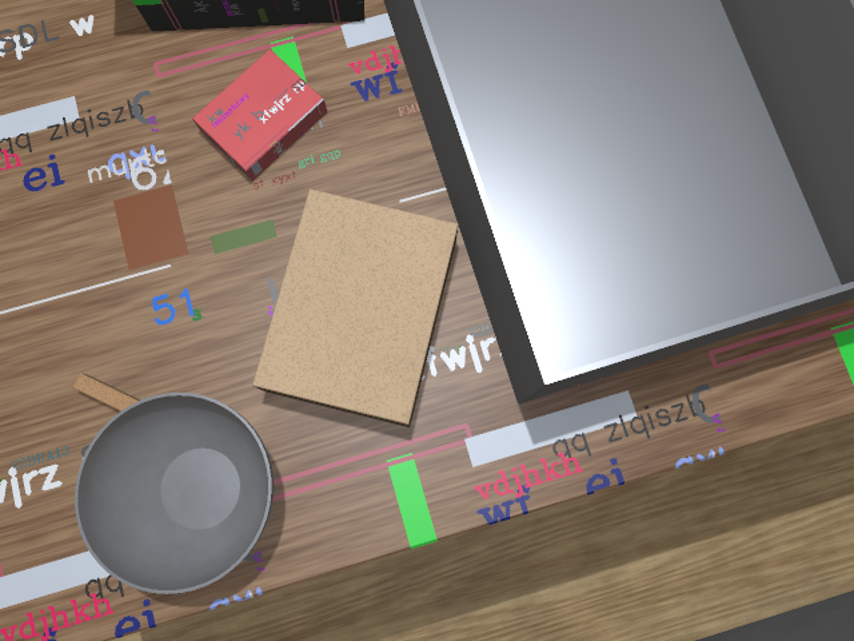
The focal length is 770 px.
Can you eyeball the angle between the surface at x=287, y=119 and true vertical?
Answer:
89°
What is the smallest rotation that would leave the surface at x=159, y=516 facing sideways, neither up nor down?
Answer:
50°
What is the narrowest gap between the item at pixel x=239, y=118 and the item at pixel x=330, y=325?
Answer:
5.6 cm
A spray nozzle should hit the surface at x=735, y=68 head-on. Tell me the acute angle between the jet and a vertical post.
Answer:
0°
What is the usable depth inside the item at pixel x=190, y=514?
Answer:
6.4 cm
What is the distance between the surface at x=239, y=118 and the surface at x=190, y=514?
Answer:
31.7 cm
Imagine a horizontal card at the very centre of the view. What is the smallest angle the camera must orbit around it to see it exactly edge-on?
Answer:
79°
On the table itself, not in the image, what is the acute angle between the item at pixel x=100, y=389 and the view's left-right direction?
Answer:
25°
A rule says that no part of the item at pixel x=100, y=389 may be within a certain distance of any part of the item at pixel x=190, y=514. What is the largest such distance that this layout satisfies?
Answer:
2.2 cm
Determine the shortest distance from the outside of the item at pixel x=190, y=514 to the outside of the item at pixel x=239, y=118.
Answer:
18.8 cm
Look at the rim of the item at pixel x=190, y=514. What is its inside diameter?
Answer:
13.1 cm
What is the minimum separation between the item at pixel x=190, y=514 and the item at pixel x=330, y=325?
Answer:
2.2 cm
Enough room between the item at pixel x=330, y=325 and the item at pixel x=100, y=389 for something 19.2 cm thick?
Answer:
no
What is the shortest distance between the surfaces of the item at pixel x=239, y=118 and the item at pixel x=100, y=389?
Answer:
19.9 cm
